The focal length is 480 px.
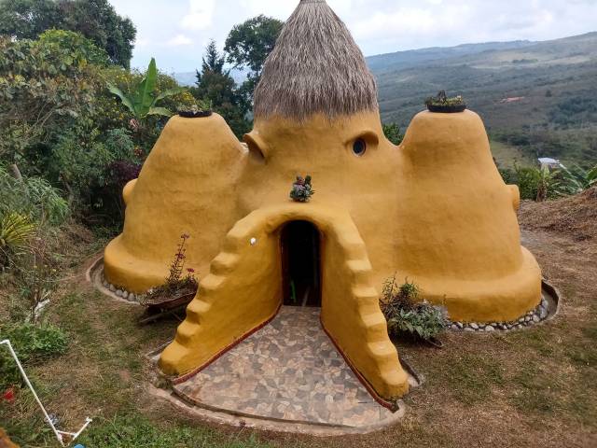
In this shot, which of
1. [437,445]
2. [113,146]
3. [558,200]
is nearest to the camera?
[437,445]

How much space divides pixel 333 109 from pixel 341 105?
0.62 ft

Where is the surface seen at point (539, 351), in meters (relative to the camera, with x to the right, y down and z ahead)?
(4.56, 2.41, 9.17)

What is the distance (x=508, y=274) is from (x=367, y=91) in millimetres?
4844

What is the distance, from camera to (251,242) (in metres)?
9.02

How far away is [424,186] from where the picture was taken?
10227 mm

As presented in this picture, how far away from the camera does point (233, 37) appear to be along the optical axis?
38.1 metres

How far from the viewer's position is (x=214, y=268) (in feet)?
28.7

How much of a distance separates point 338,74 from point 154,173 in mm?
4848

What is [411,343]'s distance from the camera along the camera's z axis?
9344mm

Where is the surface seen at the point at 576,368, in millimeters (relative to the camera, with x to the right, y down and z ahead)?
(4984, 2579, 8672)

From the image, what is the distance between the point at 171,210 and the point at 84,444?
5697mm

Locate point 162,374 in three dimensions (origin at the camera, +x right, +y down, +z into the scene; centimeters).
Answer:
(-233, 258, 830)

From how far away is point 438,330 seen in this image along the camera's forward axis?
30.1ft

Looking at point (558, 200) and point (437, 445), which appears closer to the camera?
point (437, 445)

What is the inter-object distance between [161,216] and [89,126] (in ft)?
27.2

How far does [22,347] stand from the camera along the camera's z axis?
828 cm

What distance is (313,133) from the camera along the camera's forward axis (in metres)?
10.0

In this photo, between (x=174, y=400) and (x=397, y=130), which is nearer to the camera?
(x=174, y=400)

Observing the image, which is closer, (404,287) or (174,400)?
(174,400)

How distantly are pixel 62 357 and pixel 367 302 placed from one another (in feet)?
18.2

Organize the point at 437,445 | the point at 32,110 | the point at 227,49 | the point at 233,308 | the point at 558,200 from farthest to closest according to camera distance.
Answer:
the point at 227,49, the point at 558,200, the point at 32,110, the point at 233,308, the point at 437,445

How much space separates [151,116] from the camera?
21.1 metres
